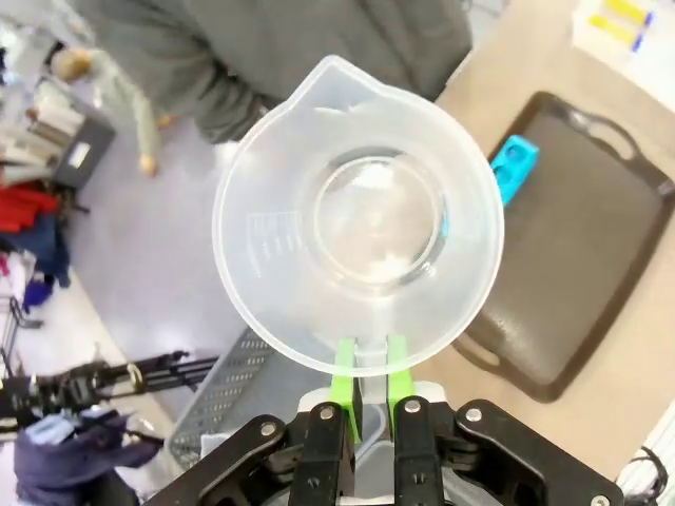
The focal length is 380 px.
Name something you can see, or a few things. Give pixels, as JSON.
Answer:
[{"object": "beaker", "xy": [359, 211]}]

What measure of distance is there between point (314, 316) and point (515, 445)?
8.6cm

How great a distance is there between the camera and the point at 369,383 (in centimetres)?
12.3

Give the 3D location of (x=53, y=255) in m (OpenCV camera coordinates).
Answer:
(-1.884, -0.024, 2.029)

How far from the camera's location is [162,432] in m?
1.725

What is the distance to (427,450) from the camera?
0.085m

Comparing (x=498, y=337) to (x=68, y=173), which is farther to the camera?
(x=68, y=173)

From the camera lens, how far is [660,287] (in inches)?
16.77

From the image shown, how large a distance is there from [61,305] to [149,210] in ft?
3.529

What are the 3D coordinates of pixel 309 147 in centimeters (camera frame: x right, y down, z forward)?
(-1.1, -4.0, 13.2)

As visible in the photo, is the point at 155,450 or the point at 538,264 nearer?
the point at 538,264

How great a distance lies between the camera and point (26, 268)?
2.093m

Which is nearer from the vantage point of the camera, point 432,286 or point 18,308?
point 432,286

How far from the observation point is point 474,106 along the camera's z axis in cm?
56.1

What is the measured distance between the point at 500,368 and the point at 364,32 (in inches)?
19.71

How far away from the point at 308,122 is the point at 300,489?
10.8 centimetres

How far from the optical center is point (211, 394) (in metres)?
0.530

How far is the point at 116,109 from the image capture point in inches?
74.07
